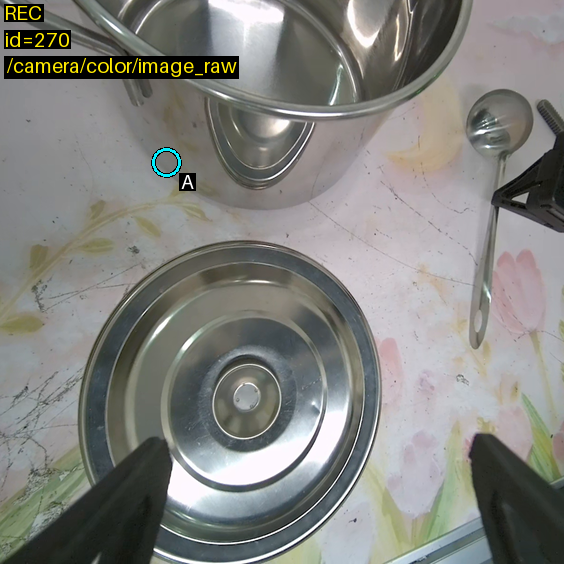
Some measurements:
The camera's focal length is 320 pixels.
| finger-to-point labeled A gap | 25.7 centimeters |
